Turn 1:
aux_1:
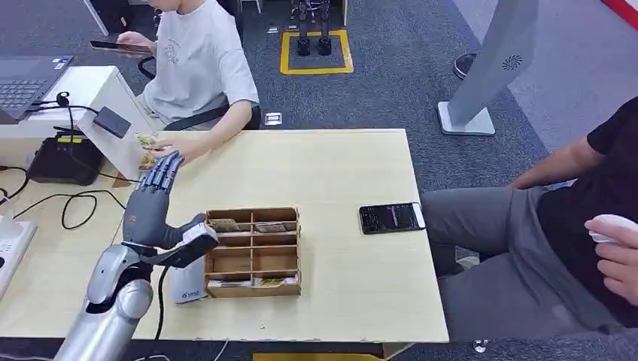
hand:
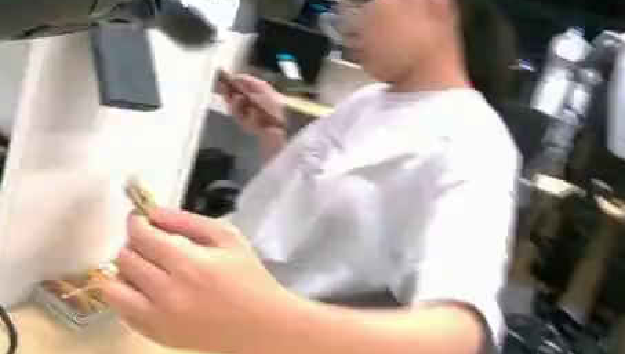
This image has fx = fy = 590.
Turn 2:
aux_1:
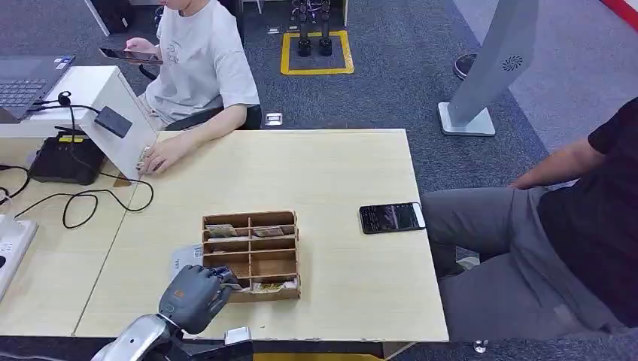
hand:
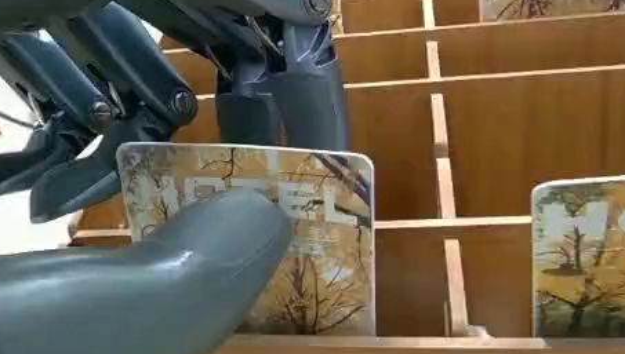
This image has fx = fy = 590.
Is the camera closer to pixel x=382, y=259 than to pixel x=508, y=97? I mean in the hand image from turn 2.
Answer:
Yep
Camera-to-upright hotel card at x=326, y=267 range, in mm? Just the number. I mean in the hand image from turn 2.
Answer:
127
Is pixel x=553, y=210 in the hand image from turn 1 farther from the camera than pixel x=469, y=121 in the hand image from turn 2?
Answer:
Yep
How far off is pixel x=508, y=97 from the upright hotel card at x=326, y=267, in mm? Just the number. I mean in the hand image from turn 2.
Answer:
81
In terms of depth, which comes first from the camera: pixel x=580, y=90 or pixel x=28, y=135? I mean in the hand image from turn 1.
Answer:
pixel x=28, y=135
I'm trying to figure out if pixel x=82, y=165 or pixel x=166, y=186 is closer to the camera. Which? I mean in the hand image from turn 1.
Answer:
pixel x=82, y=165
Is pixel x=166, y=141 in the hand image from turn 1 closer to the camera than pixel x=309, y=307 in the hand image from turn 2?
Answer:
Nope
